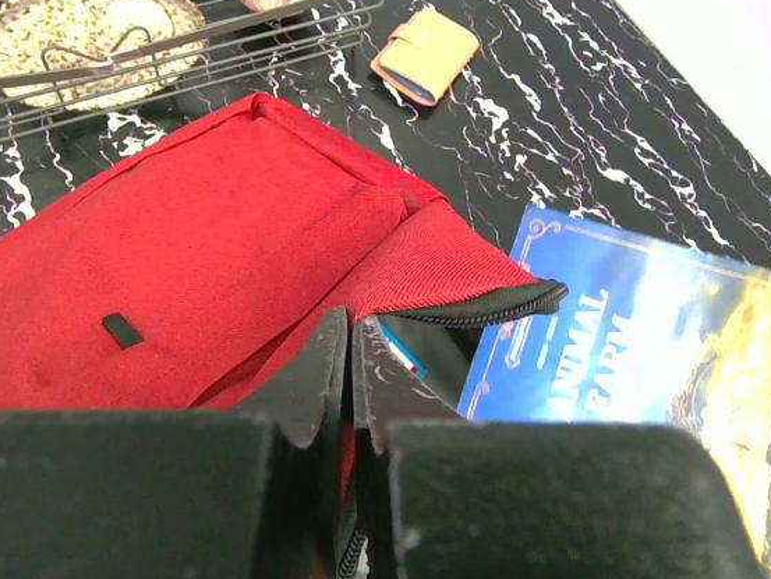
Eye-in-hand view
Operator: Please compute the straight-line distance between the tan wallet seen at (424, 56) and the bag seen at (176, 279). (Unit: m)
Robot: ~0.341 m
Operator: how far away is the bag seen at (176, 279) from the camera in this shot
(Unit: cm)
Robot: ~37.6 cm
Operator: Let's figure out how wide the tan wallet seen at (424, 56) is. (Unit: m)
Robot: ~0.080 m
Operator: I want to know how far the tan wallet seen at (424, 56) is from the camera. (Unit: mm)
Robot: ~552 mm
